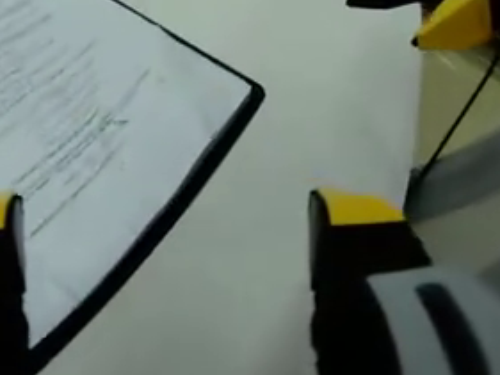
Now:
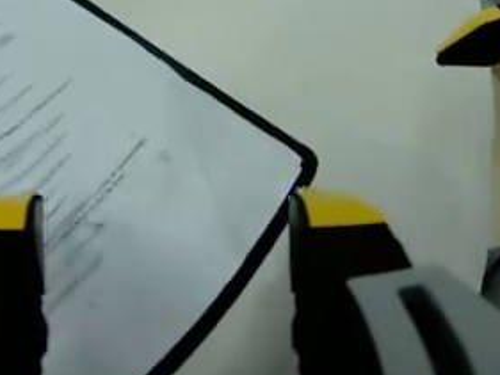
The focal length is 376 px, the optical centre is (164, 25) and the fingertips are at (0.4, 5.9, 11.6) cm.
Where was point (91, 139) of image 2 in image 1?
[113, 72]
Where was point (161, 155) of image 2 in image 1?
[160, 79]
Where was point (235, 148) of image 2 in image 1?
[207, 79]
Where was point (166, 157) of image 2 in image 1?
[163, 80]
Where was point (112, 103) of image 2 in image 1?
[125, 52]
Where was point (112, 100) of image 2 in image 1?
[125, 50]
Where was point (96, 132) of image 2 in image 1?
[116, 69]
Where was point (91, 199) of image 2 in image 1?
[115, 109]
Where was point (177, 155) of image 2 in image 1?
[169, 80]
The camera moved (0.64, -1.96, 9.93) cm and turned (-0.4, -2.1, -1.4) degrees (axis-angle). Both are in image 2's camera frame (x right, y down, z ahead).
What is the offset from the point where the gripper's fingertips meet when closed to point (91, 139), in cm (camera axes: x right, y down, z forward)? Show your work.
Match in image 1: (113, 72)
Lens distortion: small
Without the rotation = (113, 72) rotated by (0.4, 2.1, 1.4) degrees = (126, 68)
Parallax in y = 68 - 139 = -71 px
Pixels from centre = 68 - 25 = 43 px
Depth = (focal length × move down - pixels from centre × move ahead) / parallax = (376 × (-1.96) - 43 × 9.93) / (-71) = (-736.96 - 426.99) / (-71) = -1163.95 / (-71) = 16.4 cm
Right of the camera ≈ -3.3 cm
Down from the camera ≈ 5.2 cm
Offset = (right, down, depth) - fingertips = (-3.3, 5.2, 16.4) - (0.4, 5.9, 11.6) = (-3.7, -0.7, 4.8) cm
Between the fingers? no
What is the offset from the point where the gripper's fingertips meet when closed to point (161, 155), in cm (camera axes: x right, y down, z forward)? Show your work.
Match in image 1: (160, 79)
Lens distortion: small
Without the rotation = (160, 79) rotated by (0.4, 2.1, 1.4) degrees = (172, 76)
Parallax in y = 76 - 155 = -79 px
Pixels from centre = 76 - 25 = 51 px
Depth = (focal length × move down - pixels from centre × move ahead) / parallax = (376 × (-1.96) - 51 × 9.93) / (-79) = (-736.96 - 506.43) / (-79) = -1243.39 / (-79) = 15.7 cm
Right of the camera ≈ -0.1 cm
Down from the camera ≈ 5.7 cm
Offset = (right, down, depth) - fingertips = (-0.1, 5.7, 15.7) - (0.4, 5.9, 11.6) = (-0.5, -0.2, 4.1) cm
Between the fingers? no
